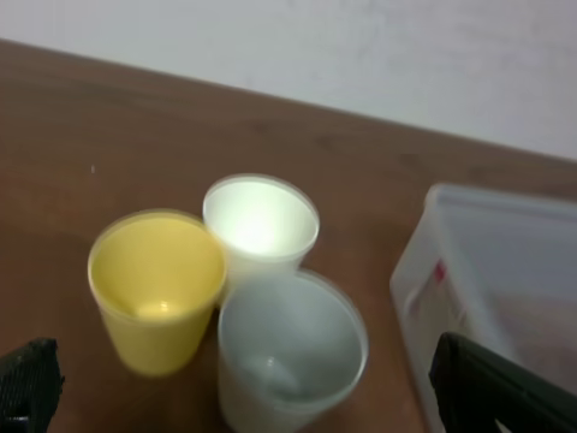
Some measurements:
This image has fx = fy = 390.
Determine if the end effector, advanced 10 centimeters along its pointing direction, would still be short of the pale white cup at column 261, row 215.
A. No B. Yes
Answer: B
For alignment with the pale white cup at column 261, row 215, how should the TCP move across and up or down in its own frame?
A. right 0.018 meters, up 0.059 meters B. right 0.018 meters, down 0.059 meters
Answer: B
